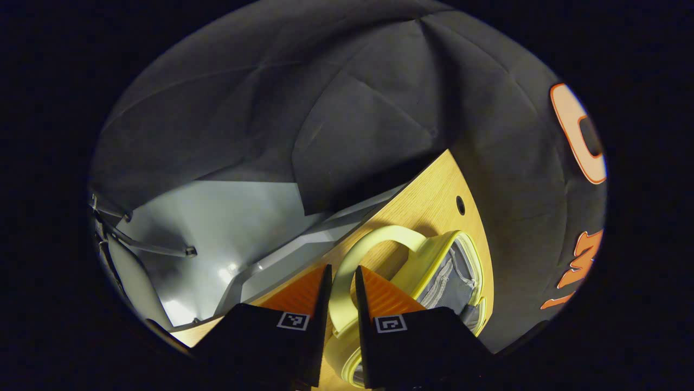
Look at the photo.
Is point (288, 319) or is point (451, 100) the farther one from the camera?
point (451, 100)

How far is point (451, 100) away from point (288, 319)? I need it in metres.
0.55

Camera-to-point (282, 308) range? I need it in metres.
0.07

